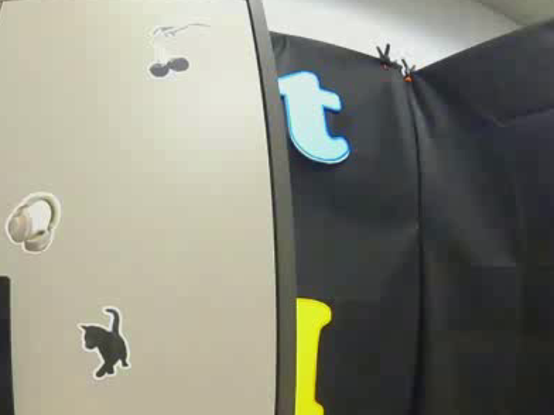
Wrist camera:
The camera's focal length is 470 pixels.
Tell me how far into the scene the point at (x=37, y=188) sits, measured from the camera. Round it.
about 13 inches
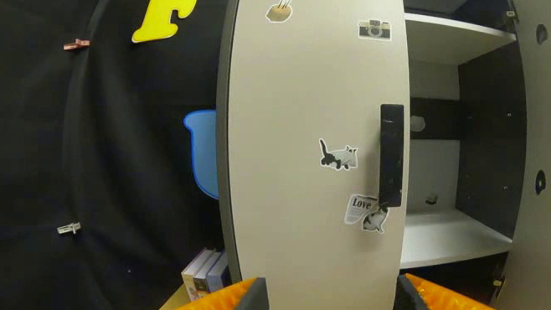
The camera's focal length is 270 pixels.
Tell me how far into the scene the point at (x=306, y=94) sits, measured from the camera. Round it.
about 14 inches
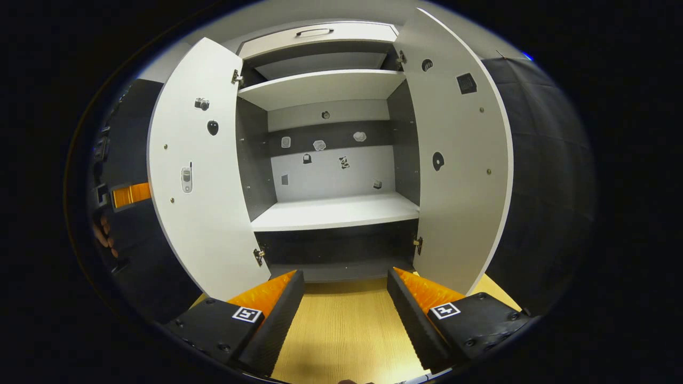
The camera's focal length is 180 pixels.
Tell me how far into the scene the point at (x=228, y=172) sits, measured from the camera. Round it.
about 14 inches
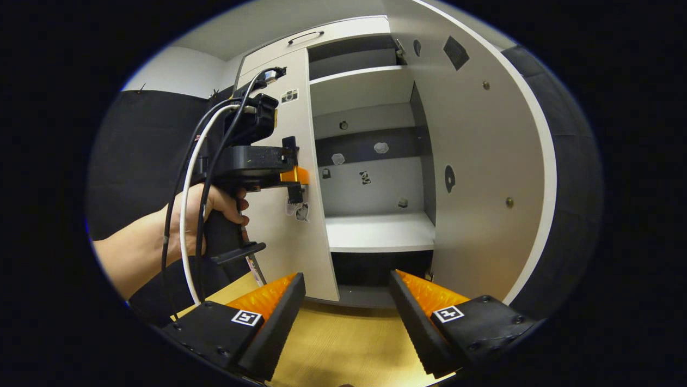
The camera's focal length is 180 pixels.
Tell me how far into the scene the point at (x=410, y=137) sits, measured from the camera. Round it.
about 22 inches
